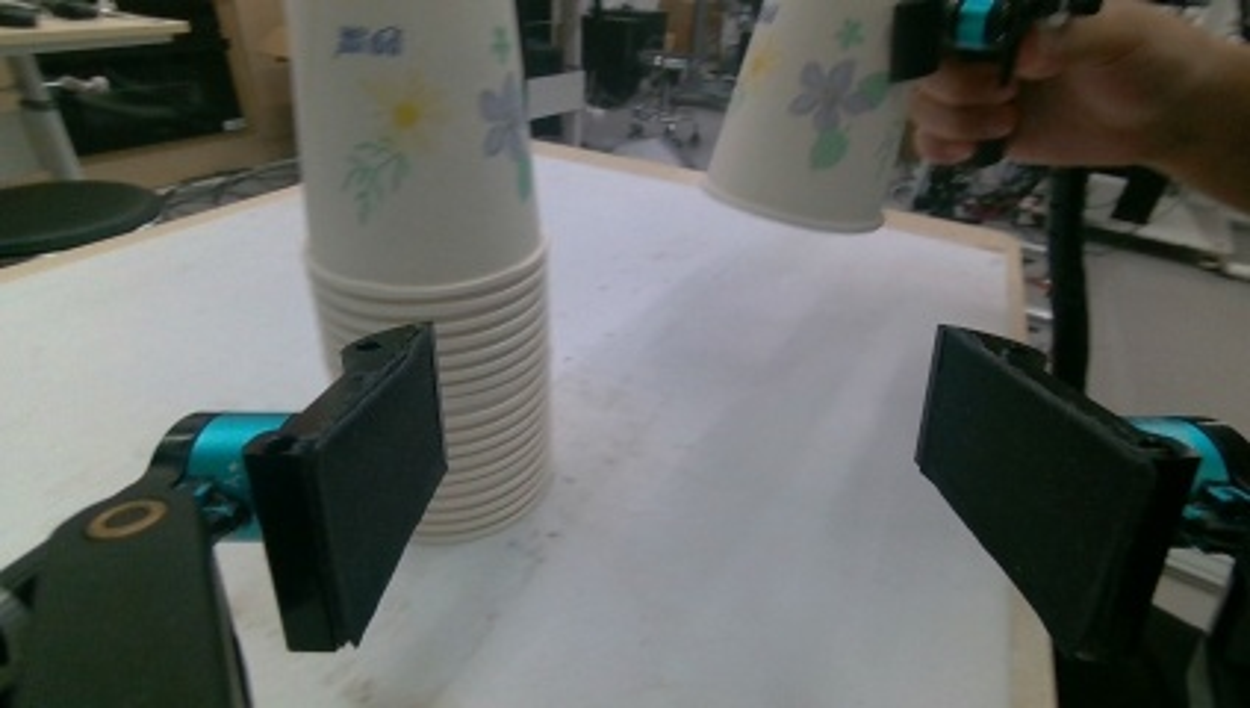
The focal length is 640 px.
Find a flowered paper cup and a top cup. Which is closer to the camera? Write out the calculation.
Flowered paper cup: at (809, 140), depth ~ 20.7 cm
Top cup: at (411, 81), depth ~ 14.7 cm
Compare the depths: 14.7 < 20.7
Closer to the camera: top cup
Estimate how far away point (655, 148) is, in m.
2.138
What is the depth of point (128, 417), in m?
0.262
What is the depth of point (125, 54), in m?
2.112
